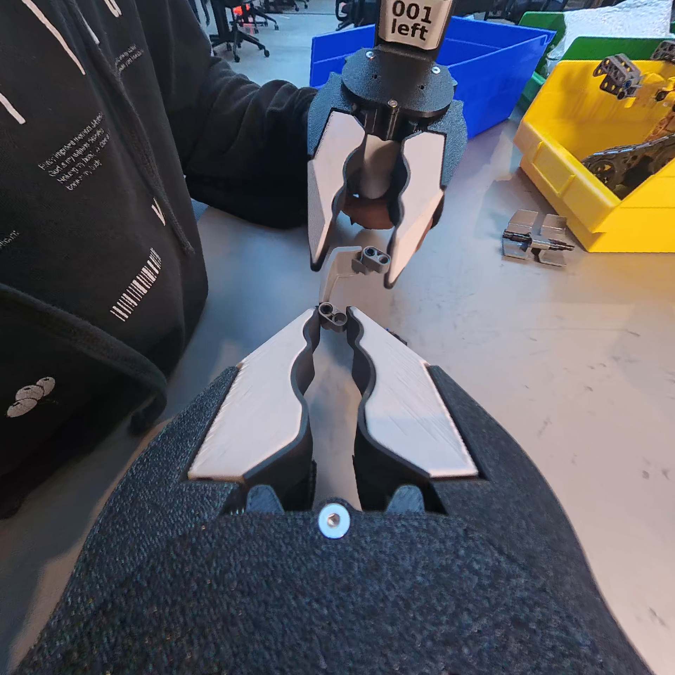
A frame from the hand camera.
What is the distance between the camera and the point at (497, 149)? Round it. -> 17 in.
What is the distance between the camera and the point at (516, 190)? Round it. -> 14 in.
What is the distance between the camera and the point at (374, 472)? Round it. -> 3 in.
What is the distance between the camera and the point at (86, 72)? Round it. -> 6 in.
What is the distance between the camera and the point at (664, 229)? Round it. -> 10 in.
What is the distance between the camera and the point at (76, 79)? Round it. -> 5 in.
